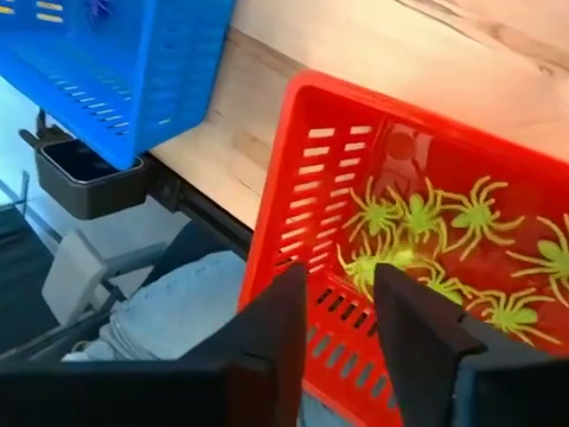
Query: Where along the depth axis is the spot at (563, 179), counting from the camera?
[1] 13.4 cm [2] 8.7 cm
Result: 2
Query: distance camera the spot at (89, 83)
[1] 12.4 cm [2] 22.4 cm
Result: 2
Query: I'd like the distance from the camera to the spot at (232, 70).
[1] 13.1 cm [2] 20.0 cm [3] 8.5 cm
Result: 2
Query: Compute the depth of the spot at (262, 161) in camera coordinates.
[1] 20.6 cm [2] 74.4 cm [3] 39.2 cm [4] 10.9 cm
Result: 1
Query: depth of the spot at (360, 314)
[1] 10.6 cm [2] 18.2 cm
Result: 2
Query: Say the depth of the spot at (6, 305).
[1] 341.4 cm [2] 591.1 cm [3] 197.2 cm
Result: 3
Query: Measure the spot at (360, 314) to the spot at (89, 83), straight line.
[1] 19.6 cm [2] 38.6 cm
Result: 1
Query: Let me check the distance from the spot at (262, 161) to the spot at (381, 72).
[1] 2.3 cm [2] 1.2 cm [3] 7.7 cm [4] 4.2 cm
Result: 3
